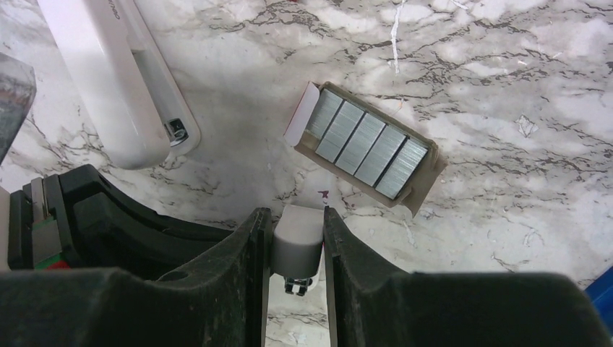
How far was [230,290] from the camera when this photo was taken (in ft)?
0.223

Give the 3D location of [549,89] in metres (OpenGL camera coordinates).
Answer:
(0.120, 0.043, -0.154)

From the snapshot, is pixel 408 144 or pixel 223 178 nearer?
pixel 408 144

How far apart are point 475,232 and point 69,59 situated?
0.237 m

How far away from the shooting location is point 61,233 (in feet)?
0.330

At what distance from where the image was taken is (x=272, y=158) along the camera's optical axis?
19.5cm

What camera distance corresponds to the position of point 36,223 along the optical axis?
0.360 ft

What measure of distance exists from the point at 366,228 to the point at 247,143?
0.092 metres

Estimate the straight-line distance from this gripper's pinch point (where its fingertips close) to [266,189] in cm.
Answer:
5.8

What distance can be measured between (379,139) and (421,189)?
36mm

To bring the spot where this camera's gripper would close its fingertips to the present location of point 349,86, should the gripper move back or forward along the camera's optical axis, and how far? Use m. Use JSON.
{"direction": "forward", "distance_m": 0.024}

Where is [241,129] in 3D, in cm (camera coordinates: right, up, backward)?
(-4.1, 2.8, -19.3)

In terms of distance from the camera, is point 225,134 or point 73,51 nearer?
point 73,51

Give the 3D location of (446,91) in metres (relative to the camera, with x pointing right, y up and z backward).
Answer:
(0.072, 0.044, -0.164)

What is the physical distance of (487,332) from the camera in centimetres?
3.0

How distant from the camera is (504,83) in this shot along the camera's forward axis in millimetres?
157

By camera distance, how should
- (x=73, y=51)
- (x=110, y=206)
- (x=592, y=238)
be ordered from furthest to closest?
(x=592, y=238) > (x=73, y=51) > (x=110, y=206)

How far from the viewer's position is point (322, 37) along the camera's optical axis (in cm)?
16.7

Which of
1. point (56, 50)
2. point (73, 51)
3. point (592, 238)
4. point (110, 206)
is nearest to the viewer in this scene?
point (110, 206)

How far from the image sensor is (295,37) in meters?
0.170

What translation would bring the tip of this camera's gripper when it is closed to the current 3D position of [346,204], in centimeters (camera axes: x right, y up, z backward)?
(2.9, 0.1, -4.6)

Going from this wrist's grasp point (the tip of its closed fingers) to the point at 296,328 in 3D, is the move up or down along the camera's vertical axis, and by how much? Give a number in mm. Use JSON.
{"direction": "down", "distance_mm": 97}

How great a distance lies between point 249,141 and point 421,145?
101 millimetres

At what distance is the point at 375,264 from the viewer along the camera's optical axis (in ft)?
0.267

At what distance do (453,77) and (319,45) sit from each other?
7.2 centimetres

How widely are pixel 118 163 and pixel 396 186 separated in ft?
0.487
